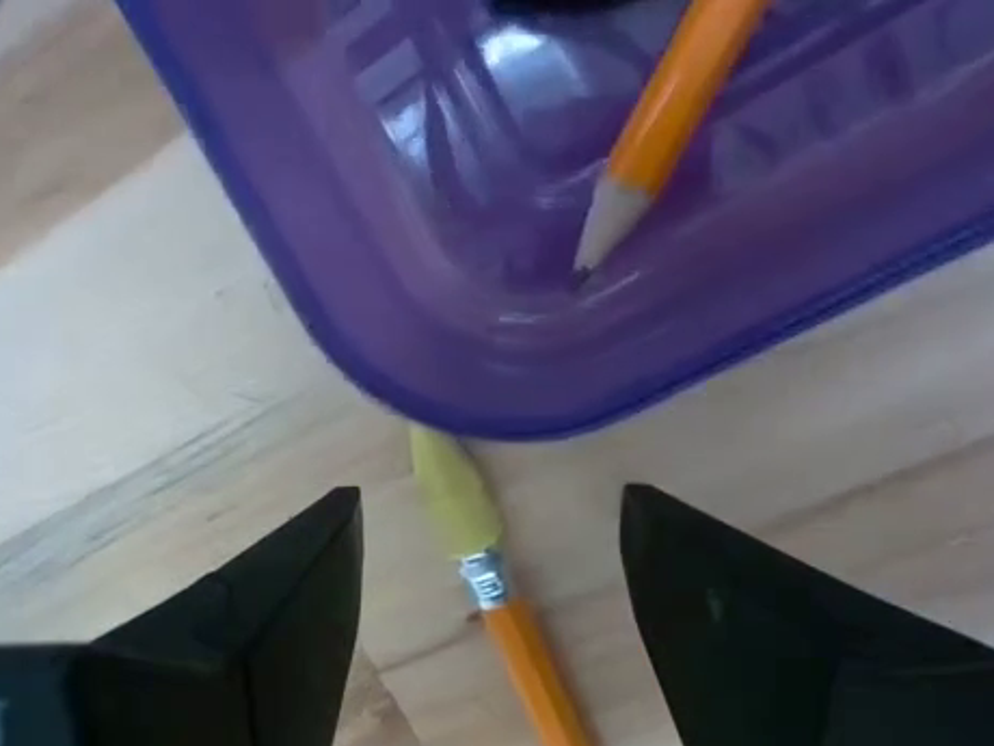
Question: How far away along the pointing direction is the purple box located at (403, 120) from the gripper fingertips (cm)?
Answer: 0.9 centimetres

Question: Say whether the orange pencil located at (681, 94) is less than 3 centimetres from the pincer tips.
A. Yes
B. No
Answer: B

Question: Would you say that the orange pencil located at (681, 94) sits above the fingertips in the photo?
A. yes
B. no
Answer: A

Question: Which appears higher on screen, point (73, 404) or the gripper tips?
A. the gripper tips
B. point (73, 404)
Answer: B

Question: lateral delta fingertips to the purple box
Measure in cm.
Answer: 1.5 centimetres to the left

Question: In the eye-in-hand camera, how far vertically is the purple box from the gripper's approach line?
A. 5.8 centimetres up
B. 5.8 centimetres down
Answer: A

